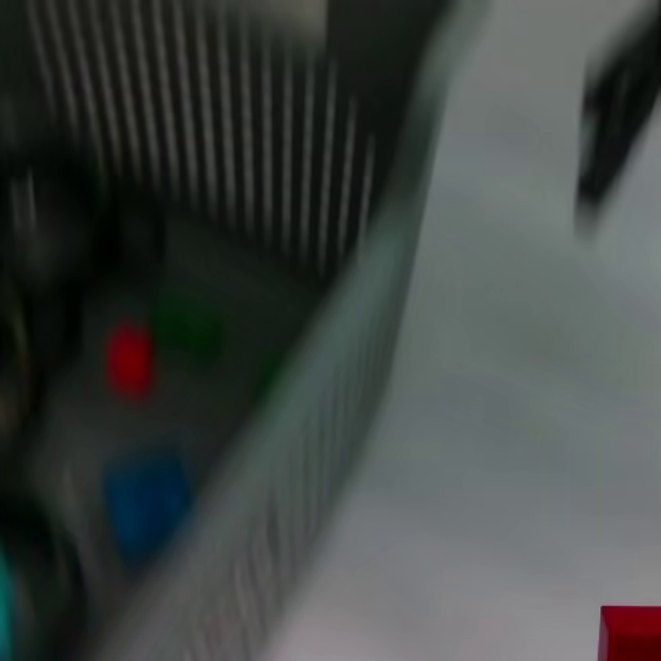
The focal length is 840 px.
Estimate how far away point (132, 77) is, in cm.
36.5
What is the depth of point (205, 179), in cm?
39.6
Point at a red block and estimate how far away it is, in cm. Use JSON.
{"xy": [130, 344], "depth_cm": 37.8}
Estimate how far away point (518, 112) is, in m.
0.530
